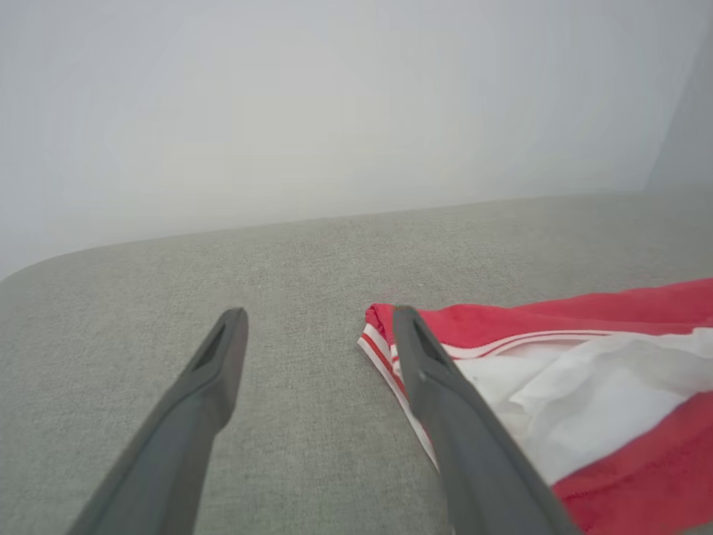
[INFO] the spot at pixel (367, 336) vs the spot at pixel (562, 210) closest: spot at pixel (367, 336)
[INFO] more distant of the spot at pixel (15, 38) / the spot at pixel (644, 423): spot at pixel (15, 38)
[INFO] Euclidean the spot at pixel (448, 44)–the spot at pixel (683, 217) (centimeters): 35.0
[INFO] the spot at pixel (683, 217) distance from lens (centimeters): 38.5
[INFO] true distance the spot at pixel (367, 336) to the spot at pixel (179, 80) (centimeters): 43.6
